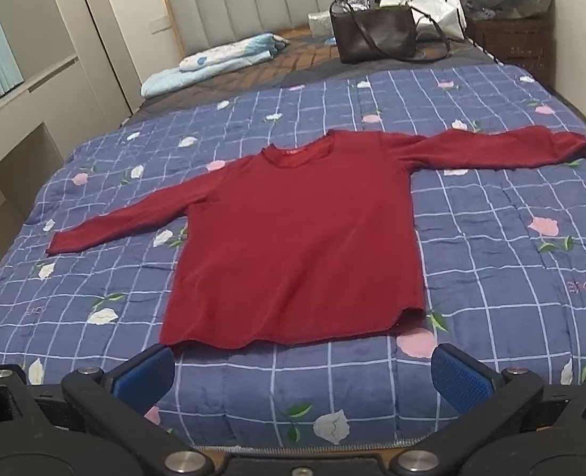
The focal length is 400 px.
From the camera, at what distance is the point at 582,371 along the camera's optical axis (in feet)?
1.169

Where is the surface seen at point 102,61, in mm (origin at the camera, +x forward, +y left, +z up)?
(2044, 1160, 1077)

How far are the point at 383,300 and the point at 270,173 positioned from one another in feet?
1.353

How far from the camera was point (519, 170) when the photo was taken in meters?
0.637

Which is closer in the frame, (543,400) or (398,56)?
(543,400)

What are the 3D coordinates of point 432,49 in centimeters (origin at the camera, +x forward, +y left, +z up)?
(130.9, -51.8, 71.4)

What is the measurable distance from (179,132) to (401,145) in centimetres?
66.9

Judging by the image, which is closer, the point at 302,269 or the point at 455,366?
the point at 455,366

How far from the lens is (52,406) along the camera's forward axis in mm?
77

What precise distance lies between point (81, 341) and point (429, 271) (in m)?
0.555

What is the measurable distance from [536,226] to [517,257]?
0.253 ft

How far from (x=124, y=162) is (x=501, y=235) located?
981 millimetres

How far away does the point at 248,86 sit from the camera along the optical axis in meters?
1.432

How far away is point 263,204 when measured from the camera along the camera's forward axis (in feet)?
2.374

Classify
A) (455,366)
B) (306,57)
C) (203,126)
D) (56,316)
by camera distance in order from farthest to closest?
(306,57), (203,126), (56,316), (455,366)

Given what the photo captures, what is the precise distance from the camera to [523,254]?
0.497 m

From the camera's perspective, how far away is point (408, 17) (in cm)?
123.7

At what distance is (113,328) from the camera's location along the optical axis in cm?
58.5

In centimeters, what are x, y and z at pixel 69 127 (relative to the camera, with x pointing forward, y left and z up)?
(176.3, 115.0, 57.5)

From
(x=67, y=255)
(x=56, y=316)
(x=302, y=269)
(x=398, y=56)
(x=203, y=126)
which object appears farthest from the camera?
(x=398, y=56)

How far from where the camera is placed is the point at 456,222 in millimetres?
578

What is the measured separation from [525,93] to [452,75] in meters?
0.237
